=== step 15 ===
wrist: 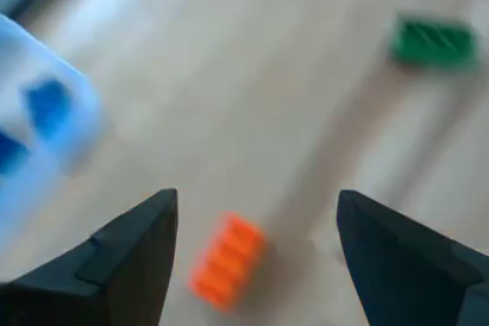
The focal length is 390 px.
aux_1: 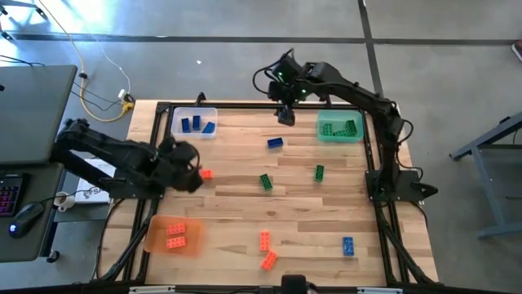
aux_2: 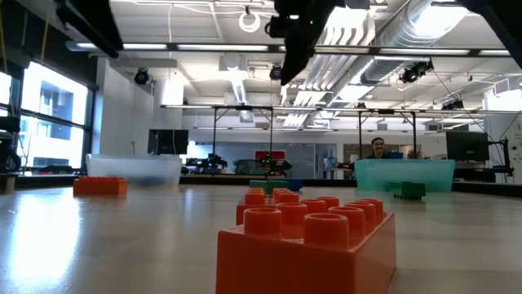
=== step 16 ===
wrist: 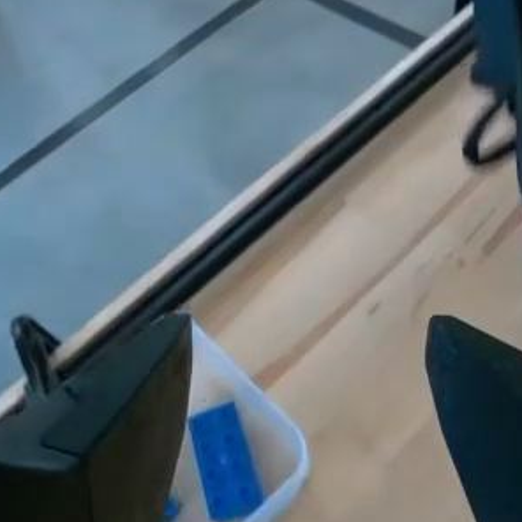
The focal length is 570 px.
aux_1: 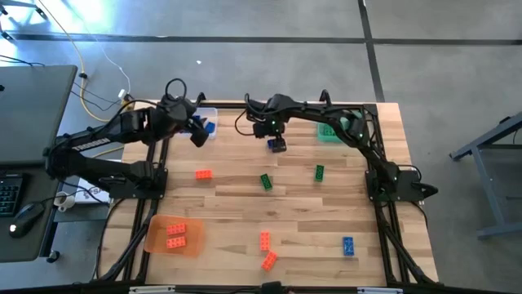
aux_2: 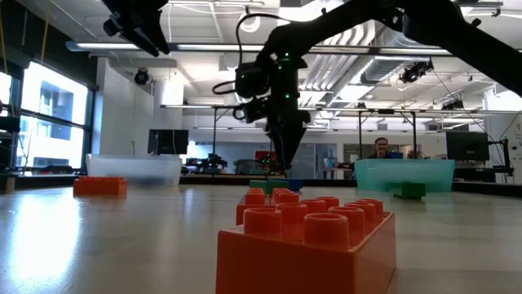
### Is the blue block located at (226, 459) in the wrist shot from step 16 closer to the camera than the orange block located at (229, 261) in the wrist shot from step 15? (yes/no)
No

